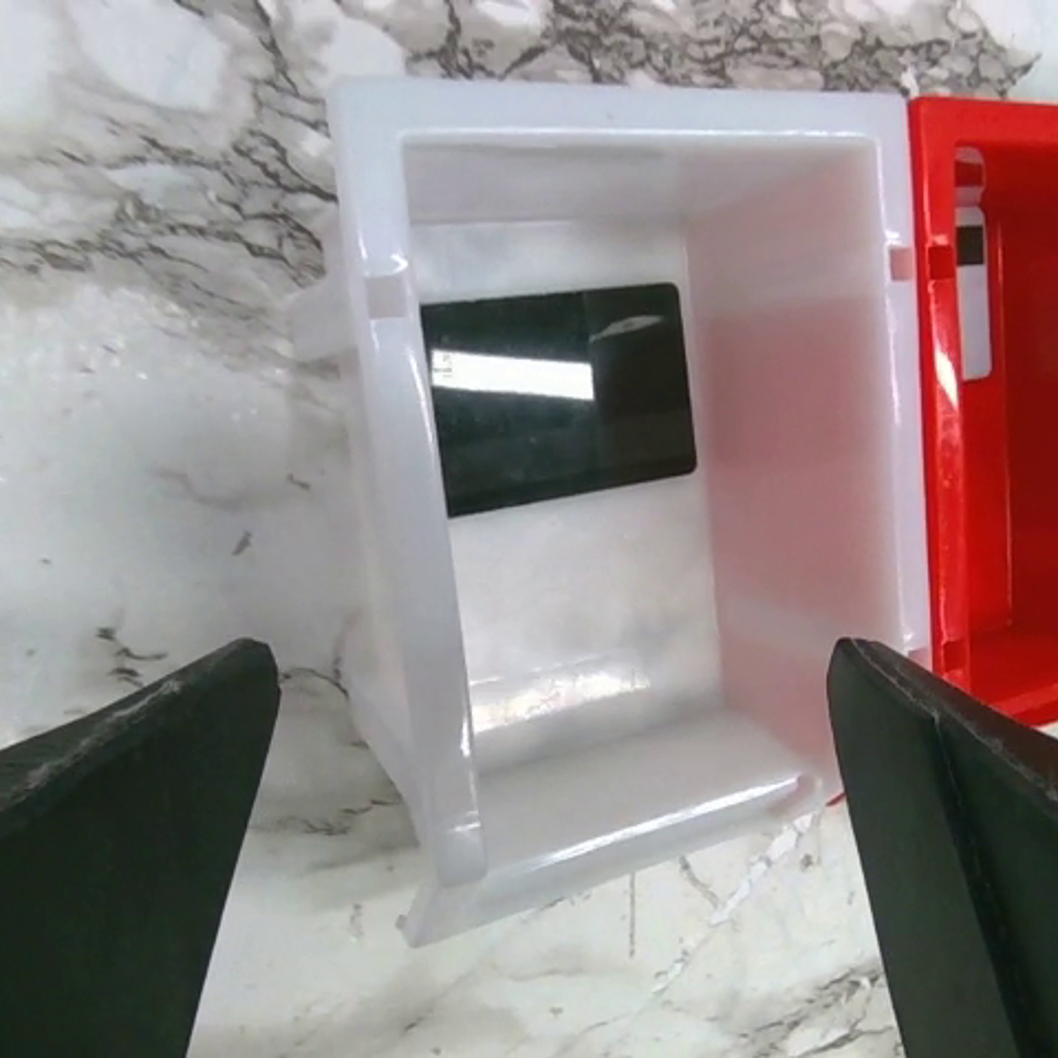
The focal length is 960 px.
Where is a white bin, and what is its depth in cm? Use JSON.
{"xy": [602, 629], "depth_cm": 27.0}
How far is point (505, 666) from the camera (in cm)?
25.9
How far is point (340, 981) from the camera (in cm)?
25.1
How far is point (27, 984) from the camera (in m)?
0.08
